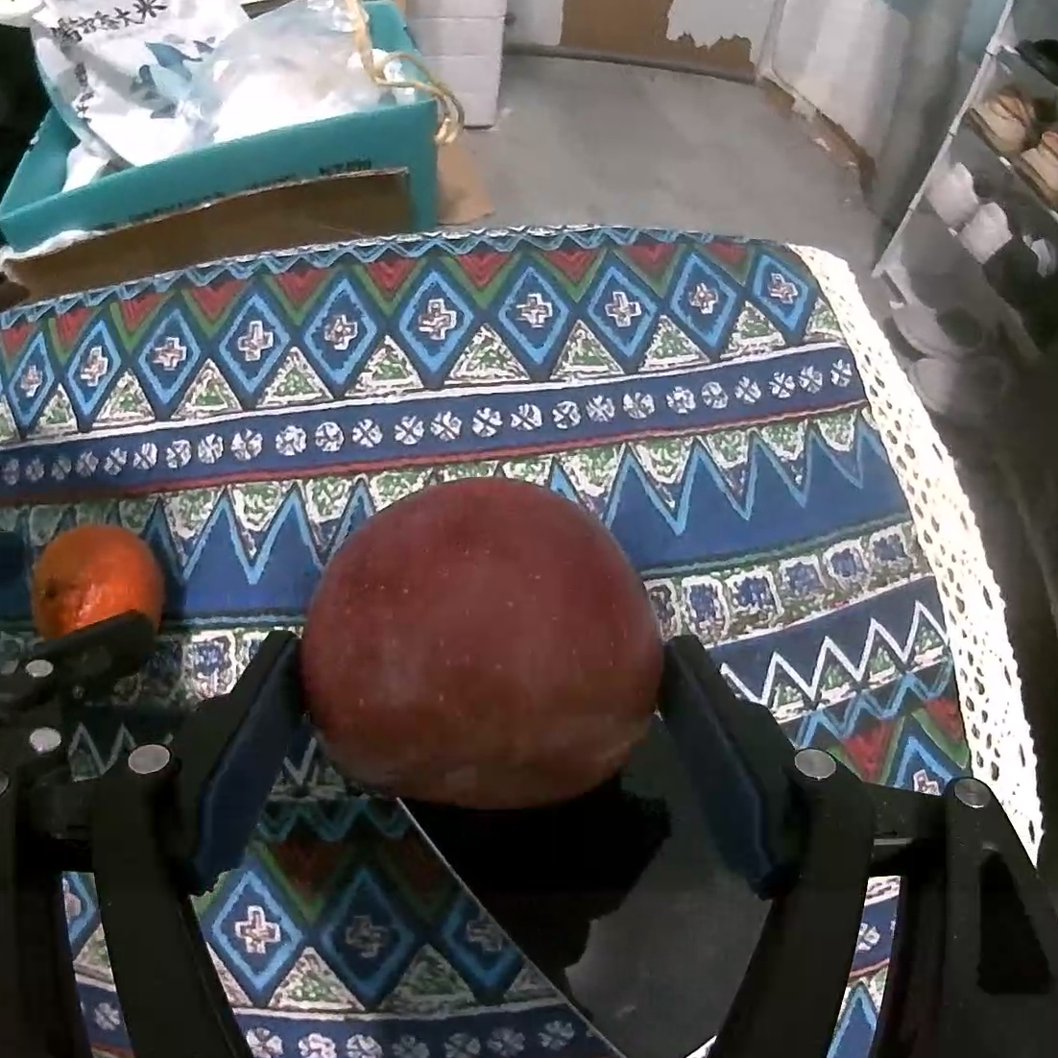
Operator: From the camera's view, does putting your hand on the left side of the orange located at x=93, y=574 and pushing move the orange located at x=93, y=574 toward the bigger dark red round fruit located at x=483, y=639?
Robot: yes
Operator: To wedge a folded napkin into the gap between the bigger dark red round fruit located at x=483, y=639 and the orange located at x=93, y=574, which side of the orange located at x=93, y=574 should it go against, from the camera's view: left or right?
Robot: right
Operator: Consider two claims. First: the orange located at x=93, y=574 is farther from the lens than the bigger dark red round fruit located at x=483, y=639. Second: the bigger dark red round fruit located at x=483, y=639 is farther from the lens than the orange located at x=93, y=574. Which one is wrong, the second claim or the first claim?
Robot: the second claim
